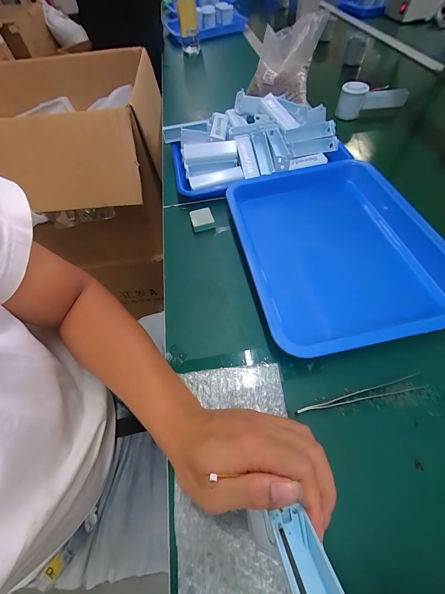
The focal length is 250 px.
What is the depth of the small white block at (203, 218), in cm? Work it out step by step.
Edges: (191, 222), (213, 217)
True size ≈ 4.0 cm
Size in pixels = √((213 - 191)² + (222 - 217)²) = 23 px
Depth = focal length × true size / size in pixels = 250 × 4.0 / 23 = 43.5 cm
